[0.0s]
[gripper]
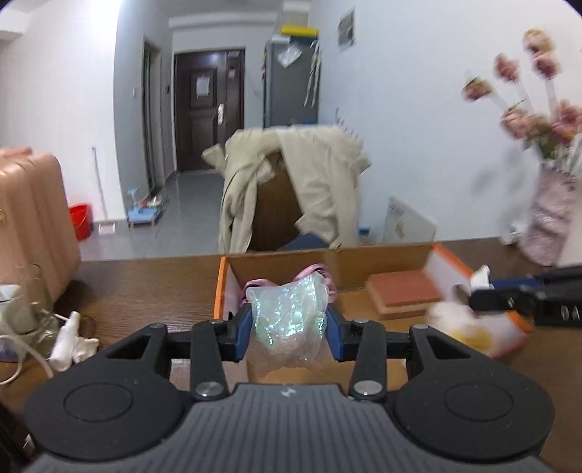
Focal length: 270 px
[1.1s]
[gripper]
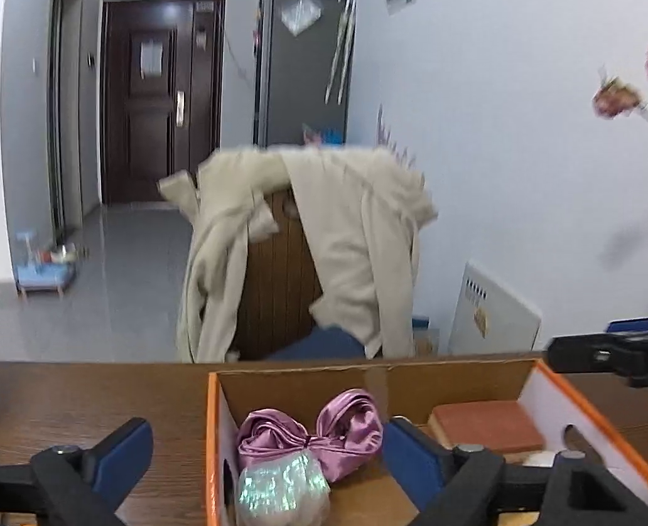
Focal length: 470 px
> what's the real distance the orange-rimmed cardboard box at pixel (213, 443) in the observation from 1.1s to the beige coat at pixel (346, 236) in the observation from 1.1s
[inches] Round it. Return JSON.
{"result_in": 30}
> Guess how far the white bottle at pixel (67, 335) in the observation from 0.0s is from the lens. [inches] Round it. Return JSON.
{"result_in": 9}
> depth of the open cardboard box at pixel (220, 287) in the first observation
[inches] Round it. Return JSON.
{"result_in": 11}
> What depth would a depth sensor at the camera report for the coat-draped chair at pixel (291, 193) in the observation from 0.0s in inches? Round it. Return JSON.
{"result_in": 38}
